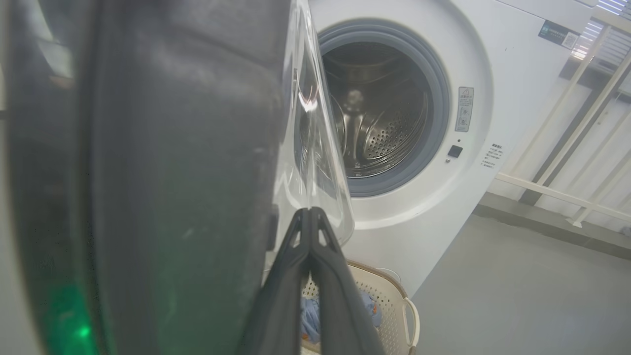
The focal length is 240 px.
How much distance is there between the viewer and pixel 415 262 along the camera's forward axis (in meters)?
0.559

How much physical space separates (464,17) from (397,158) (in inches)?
10.30

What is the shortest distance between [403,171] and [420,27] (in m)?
0.265

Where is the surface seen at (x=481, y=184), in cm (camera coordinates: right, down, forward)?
(31.0, 2.2, 45.0)

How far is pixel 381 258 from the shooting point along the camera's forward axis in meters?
0.574

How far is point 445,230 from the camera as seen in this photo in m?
0.506

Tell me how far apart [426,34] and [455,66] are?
0.071 metres

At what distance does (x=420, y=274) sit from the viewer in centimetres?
56.5

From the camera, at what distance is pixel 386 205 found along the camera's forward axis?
0.539 metres

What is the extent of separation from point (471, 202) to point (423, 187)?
90 mm

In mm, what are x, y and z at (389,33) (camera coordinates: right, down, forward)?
(124, -228, 398)

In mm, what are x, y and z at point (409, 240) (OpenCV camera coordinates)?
(212, 153, 544)

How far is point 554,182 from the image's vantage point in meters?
1.160

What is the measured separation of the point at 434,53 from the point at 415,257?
420 mm

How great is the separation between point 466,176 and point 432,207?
91 mm

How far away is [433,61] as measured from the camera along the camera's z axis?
0.404 meters

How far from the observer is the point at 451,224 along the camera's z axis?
0.498m

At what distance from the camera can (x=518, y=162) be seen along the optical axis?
1.181 m
